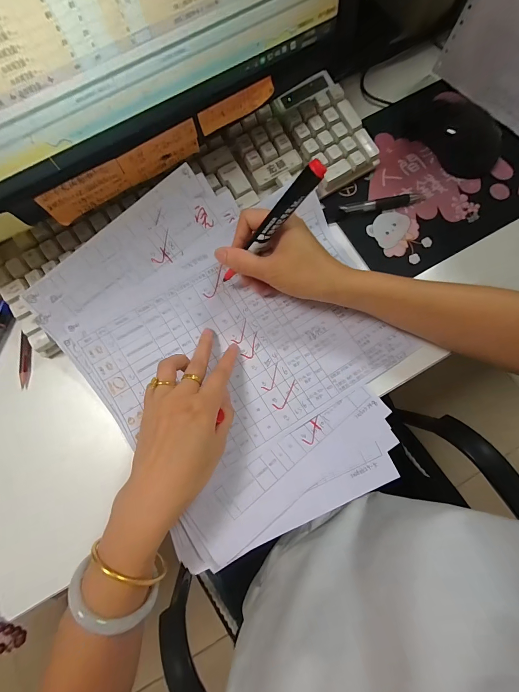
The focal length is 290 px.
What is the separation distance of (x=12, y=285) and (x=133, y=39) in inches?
9.57

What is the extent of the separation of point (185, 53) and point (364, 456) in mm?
369

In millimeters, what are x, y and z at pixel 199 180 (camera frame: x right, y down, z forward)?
(-59, -163, 290)

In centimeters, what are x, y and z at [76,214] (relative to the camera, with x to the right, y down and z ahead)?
(-17.4, -12.5, 28.0)

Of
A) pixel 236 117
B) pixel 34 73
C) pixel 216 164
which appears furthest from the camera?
pixel 216 164

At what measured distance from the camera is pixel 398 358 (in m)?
0.297

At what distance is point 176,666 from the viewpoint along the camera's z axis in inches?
14.95

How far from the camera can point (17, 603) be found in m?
0.274

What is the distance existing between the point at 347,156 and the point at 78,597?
46.8 cm

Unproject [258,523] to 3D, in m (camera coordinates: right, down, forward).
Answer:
(-0.001, 0.162, 0.269)

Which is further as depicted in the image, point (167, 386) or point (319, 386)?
point (319, 386)

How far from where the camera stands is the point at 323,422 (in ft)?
0.940

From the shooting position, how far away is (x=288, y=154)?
0.325 meters

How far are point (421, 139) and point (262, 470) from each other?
41.8 centimetres

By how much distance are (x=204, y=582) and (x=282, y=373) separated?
0.459 m

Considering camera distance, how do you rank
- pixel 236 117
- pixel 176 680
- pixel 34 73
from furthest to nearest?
1. pixel 176 680
2. pixel 236 117
3. pixel 34 73

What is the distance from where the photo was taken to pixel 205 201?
0.974ft

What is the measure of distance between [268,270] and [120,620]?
0.291m

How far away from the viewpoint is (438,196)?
1.100 ft

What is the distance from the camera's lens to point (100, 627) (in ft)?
0.675

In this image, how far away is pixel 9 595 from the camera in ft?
0.899

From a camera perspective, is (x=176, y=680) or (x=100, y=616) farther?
(x=176, y=680)

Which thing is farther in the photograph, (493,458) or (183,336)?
(493,458)
